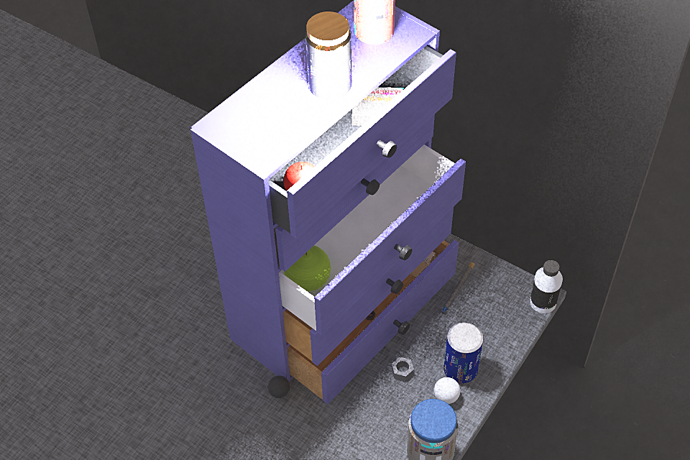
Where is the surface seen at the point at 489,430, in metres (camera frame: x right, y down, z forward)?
(0.391, 0.546, 2.899)

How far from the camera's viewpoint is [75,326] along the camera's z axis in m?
2.142

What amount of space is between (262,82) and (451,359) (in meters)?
0.653

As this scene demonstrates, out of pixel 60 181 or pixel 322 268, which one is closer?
pixel 322 268

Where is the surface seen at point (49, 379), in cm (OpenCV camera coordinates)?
(-57.2, 28.9, 206.9)

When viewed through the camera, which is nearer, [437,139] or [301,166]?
[301,166]

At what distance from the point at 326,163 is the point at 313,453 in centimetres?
62.7

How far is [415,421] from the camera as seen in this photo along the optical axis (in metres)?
1.859

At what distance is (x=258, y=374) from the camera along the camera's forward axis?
206.9 centimetres

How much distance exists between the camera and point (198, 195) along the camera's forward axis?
2345 mm

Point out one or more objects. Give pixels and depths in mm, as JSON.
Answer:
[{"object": "jar", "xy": [432, 431], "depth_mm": 1847}, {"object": "nut", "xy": [402, 363], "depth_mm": 2066}]

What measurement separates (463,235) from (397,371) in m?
0.916

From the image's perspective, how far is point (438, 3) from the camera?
2.343 m

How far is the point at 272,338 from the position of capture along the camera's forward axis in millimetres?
1958

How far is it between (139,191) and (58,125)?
0.293m

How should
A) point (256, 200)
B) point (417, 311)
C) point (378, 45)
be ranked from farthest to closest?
point (417, 311), point (378, 45), point (256, 200)

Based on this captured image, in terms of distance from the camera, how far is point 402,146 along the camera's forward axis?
186.0 centimetres

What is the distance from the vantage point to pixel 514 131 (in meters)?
2.487
